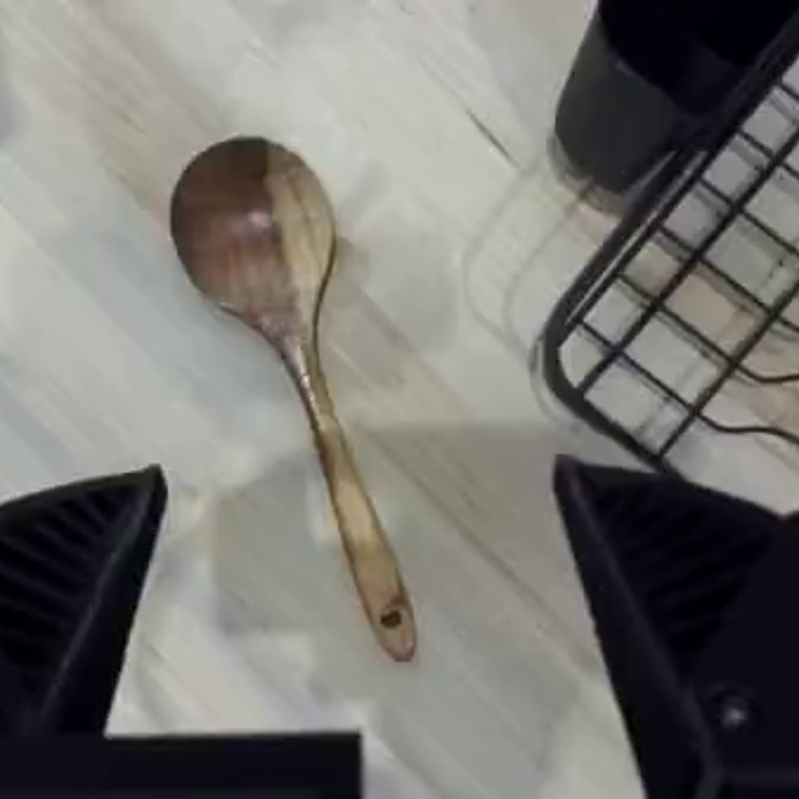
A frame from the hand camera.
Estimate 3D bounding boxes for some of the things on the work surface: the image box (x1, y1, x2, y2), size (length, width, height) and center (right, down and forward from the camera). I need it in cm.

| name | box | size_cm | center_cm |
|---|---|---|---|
| wooden spoon | [170, 137, 416, 662] | [23.5, 6.7, 2.1] | [-4.7, 0.3, 38.0] |

